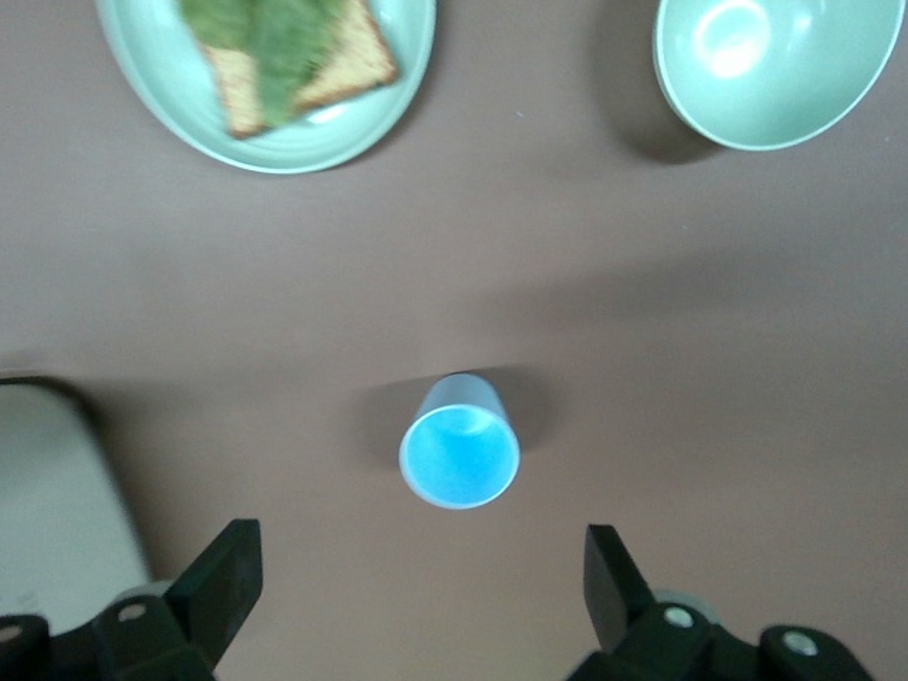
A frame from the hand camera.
Which direction, left or right, aligns the end effector with the pale green bowl at column 761, row 74?
=> right
can u tell if the pale blue plastic cup at column 458, row 447 is left or right of gripper
=> right
How far do the arm's fingertips sit from the plate at column 162, row 63, in meters? Digits only.
=> 0.351
how far forward along the gripper's pointing direction is the pale green bowl at column 761, row 74 relative to the finger tips
Give it in meters. Digits only.
=> 0.204
How far forward of the tool tip is the pale blue plastic cup at column 458, row 447, along the tool axis, in meters? Digits only.
=> 0.266
